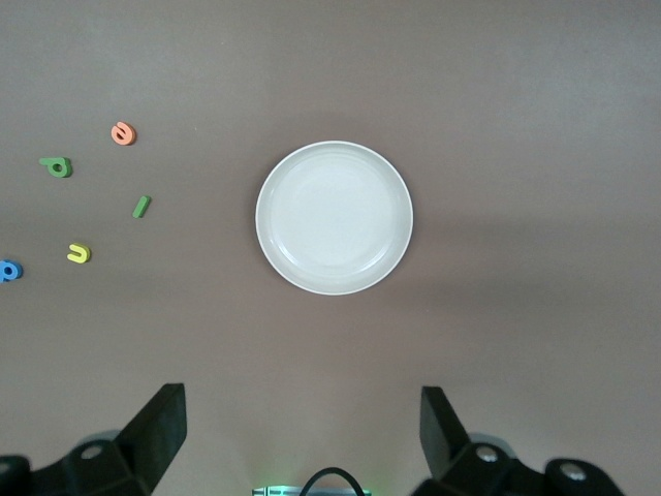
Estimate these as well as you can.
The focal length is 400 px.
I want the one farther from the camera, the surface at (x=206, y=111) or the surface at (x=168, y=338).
surface at (x=168, y=338)
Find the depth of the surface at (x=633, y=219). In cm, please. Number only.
52.8
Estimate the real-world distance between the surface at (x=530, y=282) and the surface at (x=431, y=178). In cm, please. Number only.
20.5
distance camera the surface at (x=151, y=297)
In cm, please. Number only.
55.5
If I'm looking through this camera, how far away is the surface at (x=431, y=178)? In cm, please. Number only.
51.1
